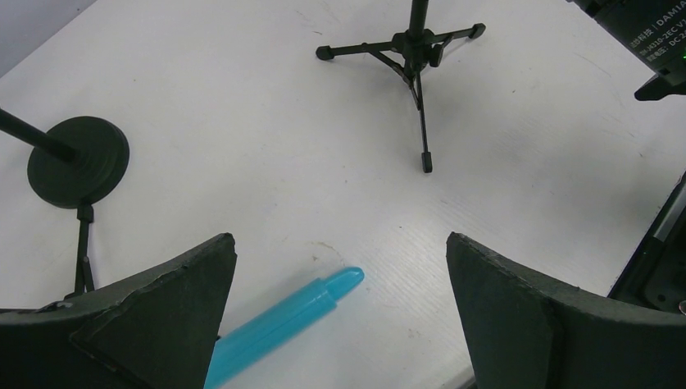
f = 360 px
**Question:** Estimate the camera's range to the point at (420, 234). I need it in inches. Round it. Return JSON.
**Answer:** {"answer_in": 14}

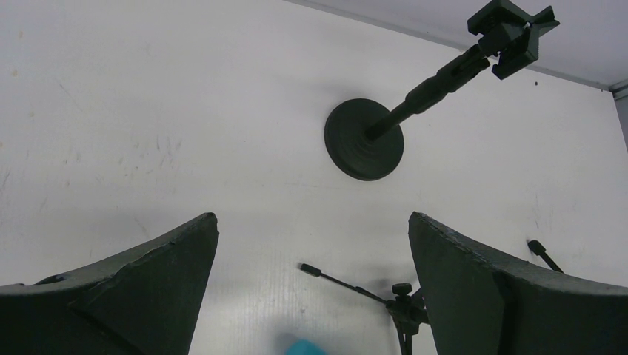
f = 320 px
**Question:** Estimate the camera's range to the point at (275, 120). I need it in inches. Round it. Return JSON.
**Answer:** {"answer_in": 15}

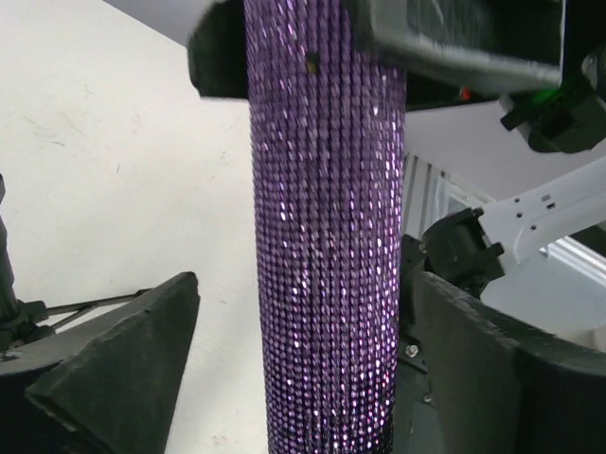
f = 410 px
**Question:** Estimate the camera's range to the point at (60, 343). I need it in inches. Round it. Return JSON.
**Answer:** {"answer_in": 3}

